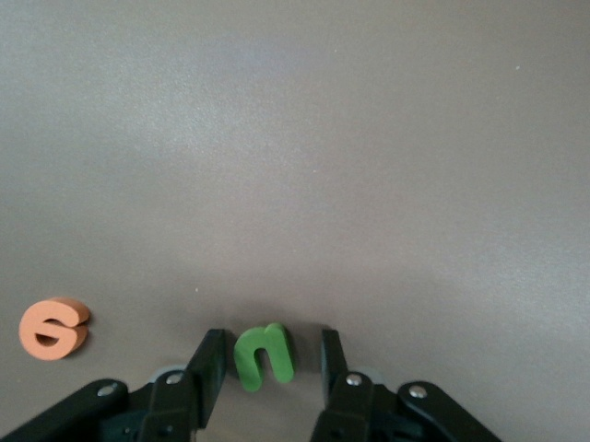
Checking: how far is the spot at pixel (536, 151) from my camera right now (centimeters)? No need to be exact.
16

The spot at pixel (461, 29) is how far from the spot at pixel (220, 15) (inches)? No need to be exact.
4

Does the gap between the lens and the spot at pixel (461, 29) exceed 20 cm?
no

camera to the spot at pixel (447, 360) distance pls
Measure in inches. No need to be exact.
6

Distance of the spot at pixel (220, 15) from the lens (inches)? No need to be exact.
6

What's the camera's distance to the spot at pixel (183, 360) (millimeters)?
157

